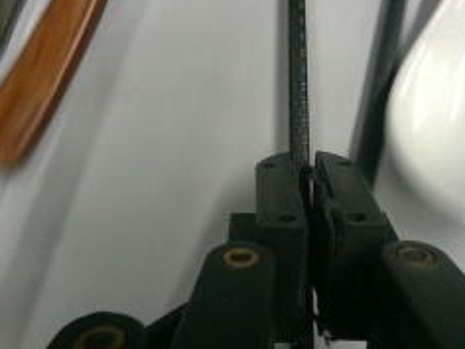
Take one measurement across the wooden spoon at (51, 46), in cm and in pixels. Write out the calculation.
Real size ≈ 1.4 cm
Edge pixels: (32, 35), (78, 62)
Size in pixels = √((78 - 32)² + (62 - 35)²) = 53 px
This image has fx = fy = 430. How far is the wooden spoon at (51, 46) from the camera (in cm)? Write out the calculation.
Distance from the camera = focal length × real size / size in pixels = 430 × 1.4 / 53 = 11.4 cm
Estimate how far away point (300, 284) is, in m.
0.077
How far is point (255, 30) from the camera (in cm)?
12.6
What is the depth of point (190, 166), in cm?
11.8
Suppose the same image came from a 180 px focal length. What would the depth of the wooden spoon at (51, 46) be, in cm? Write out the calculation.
Distance from the camera = focal length × real size / size in pixels = 180 × 1.4 / 53 = 4.8 cm
